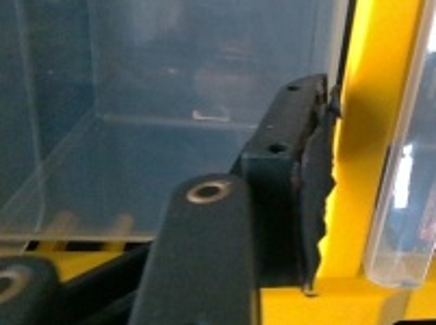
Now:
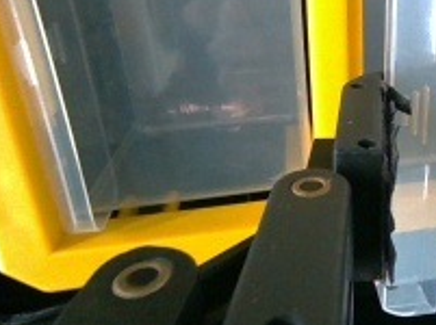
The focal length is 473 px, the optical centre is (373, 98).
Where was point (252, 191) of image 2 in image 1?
hidden
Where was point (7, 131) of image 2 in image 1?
out of view
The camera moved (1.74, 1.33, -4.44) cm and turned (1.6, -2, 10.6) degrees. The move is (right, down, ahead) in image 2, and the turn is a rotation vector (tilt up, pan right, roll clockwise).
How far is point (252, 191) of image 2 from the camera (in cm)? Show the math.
Match in image 1: hidden, so can't triangulate
Depth by eye ≈ 16.9 cm
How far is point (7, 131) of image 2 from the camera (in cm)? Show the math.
Match in image 1: out of view, so can't triangulate
Depth by eye ≈ 12.8 cm
